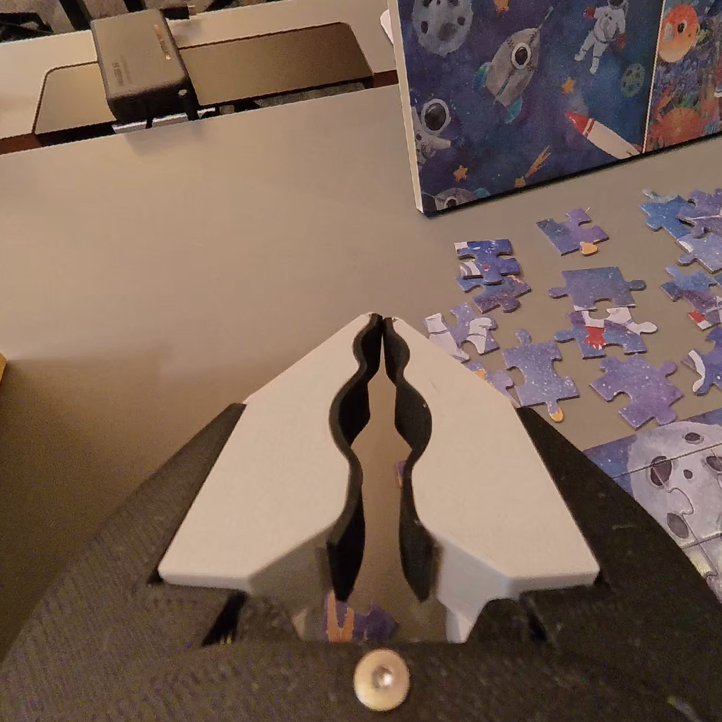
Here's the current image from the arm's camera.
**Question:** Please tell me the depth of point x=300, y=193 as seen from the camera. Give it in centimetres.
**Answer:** 29.7 cm.

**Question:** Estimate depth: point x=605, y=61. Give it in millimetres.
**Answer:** Roughly 249 mm.

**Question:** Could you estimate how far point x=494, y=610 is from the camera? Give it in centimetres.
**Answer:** I'd estimate 5.9 cm.

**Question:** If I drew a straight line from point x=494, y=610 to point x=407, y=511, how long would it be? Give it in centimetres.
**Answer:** Around 2.5 cm.

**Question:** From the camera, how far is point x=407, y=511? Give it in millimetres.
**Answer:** Its depth is about 82 mm.

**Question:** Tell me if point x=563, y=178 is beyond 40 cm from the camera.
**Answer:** nope

